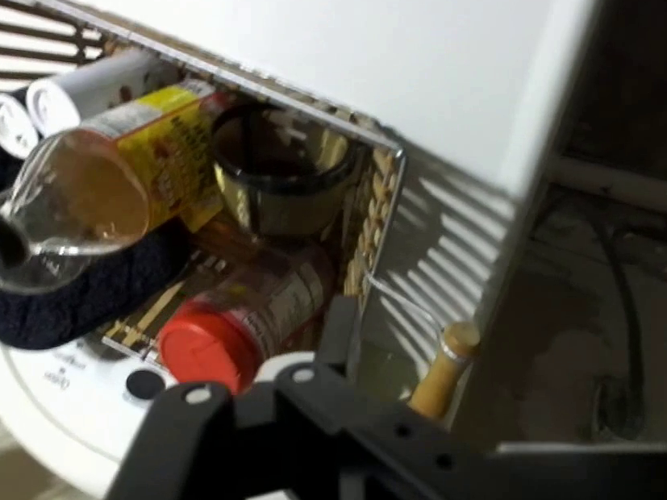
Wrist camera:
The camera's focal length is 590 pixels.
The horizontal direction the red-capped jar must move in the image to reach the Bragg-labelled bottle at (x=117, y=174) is left.
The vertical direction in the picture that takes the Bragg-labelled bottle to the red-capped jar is down.
